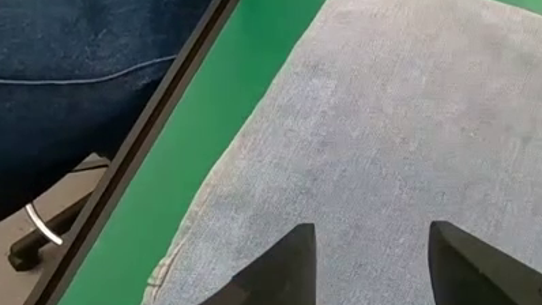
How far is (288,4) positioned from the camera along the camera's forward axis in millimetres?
337

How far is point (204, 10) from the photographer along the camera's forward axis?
36.1 cm

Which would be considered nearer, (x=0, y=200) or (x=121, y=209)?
(x=121, y=209)

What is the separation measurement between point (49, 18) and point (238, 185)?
22.8 cm

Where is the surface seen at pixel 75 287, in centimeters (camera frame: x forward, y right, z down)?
(27.6, -11.6, 8.2)

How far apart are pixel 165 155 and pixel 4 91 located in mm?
178

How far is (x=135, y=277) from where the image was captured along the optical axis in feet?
0.895

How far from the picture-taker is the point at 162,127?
31.2 cm

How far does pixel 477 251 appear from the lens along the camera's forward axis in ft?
0.265

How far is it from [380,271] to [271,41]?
18.3 centimetres

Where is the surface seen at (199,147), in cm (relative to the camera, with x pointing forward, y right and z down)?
(30.0, -4.6, -0.3)

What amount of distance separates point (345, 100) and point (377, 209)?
0.238 feet

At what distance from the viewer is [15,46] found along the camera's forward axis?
0.378 metres

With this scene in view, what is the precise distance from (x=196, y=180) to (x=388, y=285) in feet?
0.453

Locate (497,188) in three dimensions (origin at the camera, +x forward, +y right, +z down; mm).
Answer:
(232, 127, 20)

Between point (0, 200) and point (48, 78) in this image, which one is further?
point (0, 200)

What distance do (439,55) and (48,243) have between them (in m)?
1.116

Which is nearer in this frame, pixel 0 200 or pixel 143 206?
pixel 143 206

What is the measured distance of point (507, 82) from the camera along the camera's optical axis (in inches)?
10.07

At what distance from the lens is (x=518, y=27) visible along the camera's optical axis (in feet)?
0.883

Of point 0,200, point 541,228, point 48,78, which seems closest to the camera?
point 541,228

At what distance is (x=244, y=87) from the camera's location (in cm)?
31.4

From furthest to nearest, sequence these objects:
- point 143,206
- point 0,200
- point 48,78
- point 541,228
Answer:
point 0,200, point 48,78, point 143,206, point 541,228
